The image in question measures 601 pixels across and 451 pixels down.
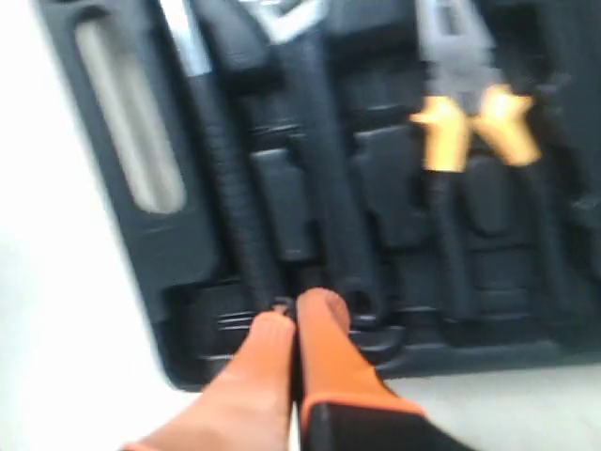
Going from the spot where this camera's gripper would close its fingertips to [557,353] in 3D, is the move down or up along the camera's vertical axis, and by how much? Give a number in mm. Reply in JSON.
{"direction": "down", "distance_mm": 31}

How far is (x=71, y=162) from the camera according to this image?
0.239m

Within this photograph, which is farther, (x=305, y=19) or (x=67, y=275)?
(x=67, y=275)

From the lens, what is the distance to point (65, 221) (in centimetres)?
24.6

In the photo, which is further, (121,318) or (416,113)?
(121,318)

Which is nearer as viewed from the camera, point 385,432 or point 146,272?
point 385,432

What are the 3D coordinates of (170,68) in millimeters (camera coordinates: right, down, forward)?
(-57, -61, 204)

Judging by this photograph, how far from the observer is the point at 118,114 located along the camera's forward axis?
231 mm

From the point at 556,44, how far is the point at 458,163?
5.7cm

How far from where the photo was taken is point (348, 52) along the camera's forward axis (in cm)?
19.5

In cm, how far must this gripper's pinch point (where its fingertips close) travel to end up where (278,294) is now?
9.7

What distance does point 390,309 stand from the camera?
0.719 feet

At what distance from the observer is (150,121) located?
0.753 ft

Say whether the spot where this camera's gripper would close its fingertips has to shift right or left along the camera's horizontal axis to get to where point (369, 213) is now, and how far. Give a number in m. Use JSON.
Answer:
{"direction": "right", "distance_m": 0.032}

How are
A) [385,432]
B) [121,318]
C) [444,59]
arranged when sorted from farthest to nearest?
[121,318], [444,59], [385,432]

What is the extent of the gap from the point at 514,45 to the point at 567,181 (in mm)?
60

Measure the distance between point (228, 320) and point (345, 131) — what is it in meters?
0.114

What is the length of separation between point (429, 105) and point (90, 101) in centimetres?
15.3

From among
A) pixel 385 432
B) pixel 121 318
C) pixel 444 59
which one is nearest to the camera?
pixel 385 432

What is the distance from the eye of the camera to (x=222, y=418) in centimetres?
6.6

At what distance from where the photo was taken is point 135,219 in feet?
0.722

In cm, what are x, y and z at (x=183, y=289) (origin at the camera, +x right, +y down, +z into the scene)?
(-5.7, 4.1, 22.8)

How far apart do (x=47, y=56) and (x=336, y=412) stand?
0.233 m

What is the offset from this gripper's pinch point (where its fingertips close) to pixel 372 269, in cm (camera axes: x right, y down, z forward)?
(3.4, -0.3, 9.0)

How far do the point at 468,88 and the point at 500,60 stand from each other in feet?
0.056

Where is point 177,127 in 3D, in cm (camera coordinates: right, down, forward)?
(-5.4, -3.5, 20.5)

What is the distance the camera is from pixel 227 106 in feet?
0.681
